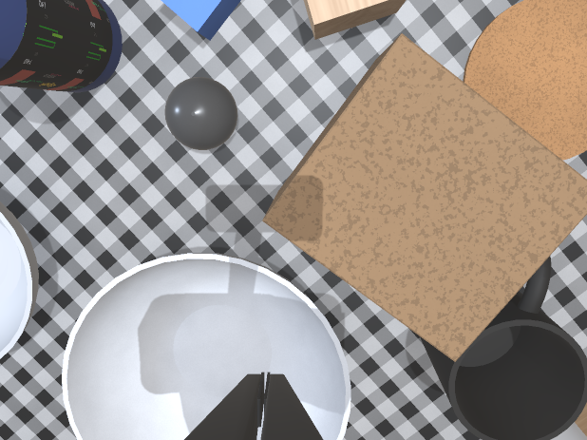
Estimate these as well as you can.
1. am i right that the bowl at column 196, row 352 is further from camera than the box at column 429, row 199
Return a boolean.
True
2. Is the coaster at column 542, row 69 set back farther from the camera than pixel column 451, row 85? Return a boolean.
True
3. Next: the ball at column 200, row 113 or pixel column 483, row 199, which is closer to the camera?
pixel column 483, row 199
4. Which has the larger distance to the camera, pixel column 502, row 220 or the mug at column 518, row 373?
mug at column 518, row 373
